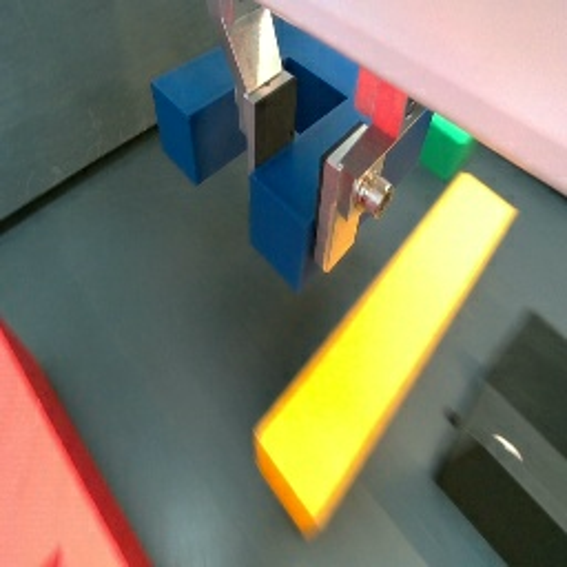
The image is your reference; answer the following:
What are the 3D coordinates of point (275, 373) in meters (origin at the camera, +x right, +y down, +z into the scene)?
(-0.001, 0.039, 0.205)

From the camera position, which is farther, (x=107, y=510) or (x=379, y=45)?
(x=107, y=510)

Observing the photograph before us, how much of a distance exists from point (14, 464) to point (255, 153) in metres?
0.124

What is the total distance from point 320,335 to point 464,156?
7.12 inches

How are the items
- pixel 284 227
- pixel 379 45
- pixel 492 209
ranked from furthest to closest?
pixel 492 209
pixel 284 227
pixel 379 45

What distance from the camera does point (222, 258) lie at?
23.9 centimetres

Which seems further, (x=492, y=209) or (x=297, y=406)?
(x=492, y=209)

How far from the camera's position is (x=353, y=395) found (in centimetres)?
16.3

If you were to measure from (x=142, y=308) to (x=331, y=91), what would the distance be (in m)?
0.146

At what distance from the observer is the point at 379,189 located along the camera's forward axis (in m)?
0.108

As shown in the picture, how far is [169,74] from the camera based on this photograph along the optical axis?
17.2cm

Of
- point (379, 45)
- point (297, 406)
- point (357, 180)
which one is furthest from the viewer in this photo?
point (297, 406)

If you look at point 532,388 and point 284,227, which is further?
point 532,388

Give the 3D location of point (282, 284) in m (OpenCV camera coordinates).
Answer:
(0.004, -0.001, 0.233)

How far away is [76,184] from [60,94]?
0.048m

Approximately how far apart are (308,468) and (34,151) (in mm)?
240

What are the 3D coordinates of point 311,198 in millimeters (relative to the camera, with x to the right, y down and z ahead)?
(13, -25, 134)

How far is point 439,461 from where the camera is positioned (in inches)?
7.38

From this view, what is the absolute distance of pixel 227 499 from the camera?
0.174 metres

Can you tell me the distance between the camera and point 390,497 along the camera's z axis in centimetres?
18.0

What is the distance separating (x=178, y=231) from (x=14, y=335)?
10.8cm

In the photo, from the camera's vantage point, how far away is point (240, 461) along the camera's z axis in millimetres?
182

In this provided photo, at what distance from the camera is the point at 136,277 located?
0.227m
